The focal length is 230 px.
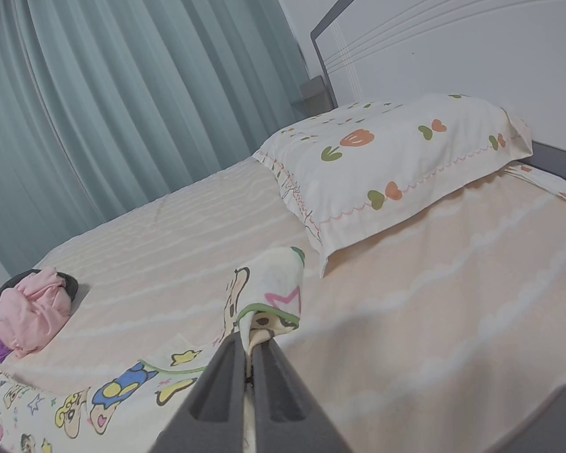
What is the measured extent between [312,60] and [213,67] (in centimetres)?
56.3

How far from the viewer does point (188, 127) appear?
3.914 feet

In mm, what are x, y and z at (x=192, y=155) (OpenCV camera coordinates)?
(-543, -437, 1269)

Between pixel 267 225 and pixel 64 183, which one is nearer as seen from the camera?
pixel 267 225

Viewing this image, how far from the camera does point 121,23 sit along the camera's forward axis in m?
0.82

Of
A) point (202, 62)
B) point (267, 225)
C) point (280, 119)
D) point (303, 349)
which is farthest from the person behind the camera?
point (280, 119)

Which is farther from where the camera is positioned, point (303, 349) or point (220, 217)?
point (220, 217)

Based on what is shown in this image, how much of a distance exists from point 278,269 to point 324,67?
43.97 inches

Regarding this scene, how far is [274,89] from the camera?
4.092 feet

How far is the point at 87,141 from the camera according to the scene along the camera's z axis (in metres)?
1.07

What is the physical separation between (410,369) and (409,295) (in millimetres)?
68

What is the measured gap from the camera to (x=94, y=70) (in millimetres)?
899

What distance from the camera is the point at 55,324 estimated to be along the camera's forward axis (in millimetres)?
268

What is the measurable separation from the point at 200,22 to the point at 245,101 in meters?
0.56

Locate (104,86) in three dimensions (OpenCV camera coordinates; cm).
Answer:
(-105.1, -85.8, 96.3)

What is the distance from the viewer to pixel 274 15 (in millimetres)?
1008

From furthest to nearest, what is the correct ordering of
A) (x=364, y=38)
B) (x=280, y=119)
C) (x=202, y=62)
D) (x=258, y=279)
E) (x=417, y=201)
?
1. (x=280, y=119)
2. (x=202, y=62)
3. (x=364, y=38)
4. (x=417, y=201)
5. (x=258, y=279)

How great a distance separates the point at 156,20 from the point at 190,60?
346mm

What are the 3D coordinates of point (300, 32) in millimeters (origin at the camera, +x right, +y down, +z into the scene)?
(135, -1023, 983)

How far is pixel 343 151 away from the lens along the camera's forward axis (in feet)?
0.97

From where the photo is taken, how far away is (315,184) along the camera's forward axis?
0.29 m

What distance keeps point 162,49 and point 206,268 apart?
4.486 ft
